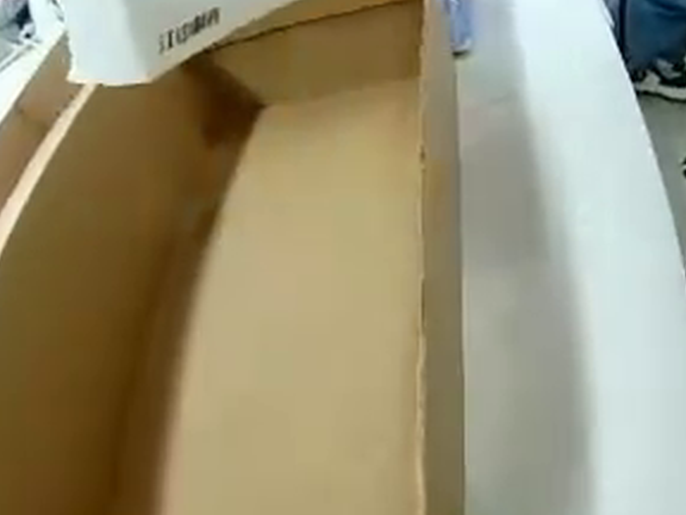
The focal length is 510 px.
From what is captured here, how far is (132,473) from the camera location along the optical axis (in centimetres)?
19.2

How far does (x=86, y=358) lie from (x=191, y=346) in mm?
48

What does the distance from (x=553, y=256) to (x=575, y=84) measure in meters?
0.113

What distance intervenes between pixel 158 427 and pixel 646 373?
195 millimetres

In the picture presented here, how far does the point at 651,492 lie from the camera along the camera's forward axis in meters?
0.126

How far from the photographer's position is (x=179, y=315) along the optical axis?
0.229 m

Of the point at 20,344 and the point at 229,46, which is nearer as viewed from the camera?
the point at 20,344

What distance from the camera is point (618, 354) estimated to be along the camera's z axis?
0.513ft

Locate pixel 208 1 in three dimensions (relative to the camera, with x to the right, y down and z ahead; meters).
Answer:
(-0.033, -0.059, 0.103)

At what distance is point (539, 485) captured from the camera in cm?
14.2

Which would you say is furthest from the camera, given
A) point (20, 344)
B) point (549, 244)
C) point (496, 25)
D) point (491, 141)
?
point (496, 25)

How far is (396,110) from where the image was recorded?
25.8cm

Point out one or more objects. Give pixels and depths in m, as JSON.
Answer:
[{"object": "open brown cardboard shoe box", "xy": [265, 337], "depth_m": 0.205}, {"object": "white table", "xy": [563, 289], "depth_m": 0.178}]

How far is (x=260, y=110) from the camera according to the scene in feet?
0.983

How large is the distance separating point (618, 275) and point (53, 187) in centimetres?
22.8

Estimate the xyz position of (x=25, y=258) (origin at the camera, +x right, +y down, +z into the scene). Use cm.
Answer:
(-12.3, -0.4, 16.6)

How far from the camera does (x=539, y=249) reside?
0.191m
